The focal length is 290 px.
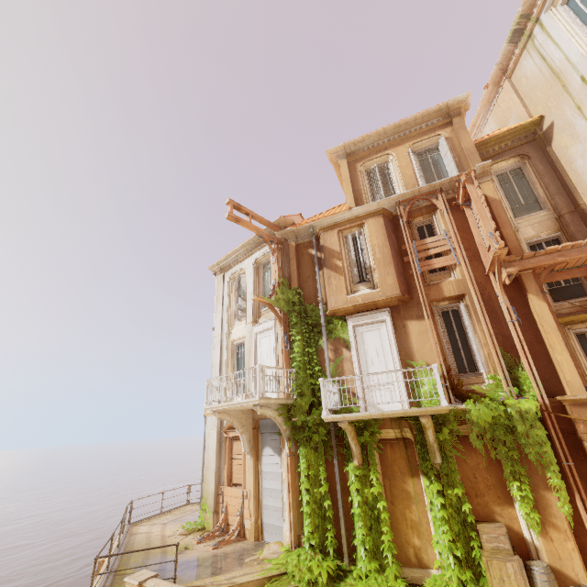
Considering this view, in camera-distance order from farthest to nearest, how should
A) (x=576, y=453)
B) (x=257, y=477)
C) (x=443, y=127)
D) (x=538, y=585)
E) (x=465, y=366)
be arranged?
1. (x=443, y=127)
2. (x=257, y=477)
3. (x=465, y=366)
4. (x=576, y=453)
5. (x=538, y=585)

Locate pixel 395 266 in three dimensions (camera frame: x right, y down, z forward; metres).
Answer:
(3.95, -1.05, 11.34)

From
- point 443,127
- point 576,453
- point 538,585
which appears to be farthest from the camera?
point 443,127

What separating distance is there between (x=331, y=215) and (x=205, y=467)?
13.0 meters

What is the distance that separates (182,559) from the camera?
9812 millimetres

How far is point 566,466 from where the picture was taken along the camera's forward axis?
7.62 m

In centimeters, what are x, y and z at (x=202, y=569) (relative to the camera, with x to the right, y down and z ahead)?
(-279, 844, 898)

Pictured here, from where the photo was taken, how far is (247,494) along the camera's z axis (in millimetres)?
11656

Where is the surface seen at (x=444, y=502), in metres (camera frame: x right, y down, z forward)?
(4.26, 5.89, 8.29)

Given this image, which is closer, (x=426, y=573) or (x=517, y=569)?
(x=517, y=569)

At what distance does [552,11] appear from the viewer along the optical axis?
37.9ft

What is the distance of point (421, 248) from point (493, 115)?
401 inches

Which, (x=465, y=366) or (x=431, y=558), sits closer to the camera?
(x=431, y=558)

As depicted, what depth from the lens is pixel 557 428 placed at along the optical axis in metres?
7.95

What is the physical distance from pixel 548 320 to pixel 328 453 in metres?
8.17

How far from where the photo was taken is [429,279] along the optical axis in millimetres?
11352

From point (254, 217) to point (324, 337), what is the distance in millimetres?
6324

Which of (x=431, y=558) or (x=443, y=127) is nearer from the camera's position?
(x=431, y=558)

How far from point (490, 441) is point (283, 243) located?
10.7 m

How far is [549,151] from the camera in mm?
12109

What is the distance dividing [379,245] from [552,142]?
8407 mm

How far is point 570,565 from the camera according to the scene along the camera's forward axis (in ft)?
23.0

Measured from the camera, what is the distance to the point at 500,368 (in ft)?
29.4
